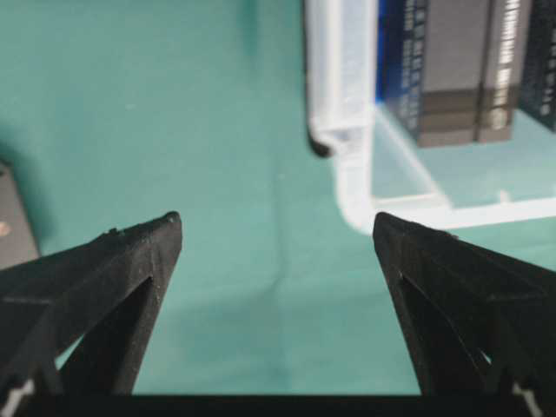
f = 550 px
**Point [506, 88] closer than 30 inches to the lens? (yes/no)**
yes

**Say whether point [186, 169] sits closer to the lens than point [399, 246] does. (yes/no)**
no

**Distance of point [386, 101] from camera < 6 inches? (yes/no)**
no

